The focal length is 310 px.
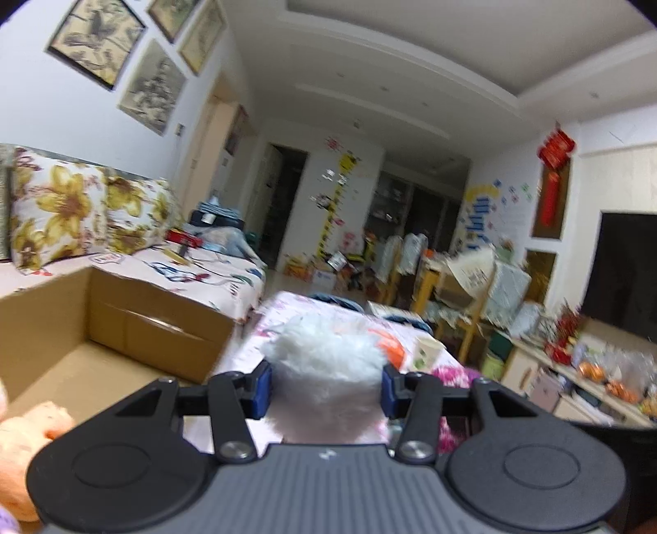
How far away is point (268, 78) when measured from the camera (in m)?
2.230

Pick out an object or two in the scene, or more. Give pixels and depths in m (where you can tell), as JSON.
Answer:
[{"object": "open cardboard box", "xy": [123, 325], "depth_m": 0.250}, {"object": "peach plush", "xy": [28, 427]}, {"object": "white fluffy toy", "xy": [324, 361], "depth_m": 0.115}]

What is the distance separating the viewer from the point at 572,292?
124.6 cm

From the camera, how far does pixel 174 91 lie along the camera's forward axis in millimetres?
1226

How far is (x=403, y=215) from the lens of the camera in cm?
396.4

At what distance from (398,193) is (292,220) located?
149.2 cm

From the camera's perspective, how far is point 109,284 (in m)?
0.242

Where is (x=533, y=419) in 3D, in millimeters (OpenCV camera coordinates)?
(55, 35, 63)

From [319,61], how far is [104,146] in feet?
5.569

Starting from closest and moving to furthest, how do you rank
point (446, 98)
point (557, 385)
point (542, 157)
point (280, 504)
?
point (280, 504) < point (557, 385) < point (542, 157) < point (446, 98)

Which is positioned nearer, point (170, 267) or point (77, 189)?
point (77, 189)

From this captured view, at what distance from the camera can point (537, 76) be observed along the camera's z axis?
4.010ft

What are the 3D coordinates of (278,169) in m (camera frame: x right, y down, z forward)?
(-0.649, -1.598, 3.882)

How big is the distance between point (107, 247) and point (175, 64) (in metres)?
1.016

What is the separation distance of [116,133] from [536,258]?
2.374m

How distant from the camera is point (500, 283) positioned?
4.977 ft

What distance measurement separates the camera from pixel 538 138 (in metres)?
1.684

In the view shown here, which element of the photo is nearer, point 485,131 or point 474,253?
point 474,253
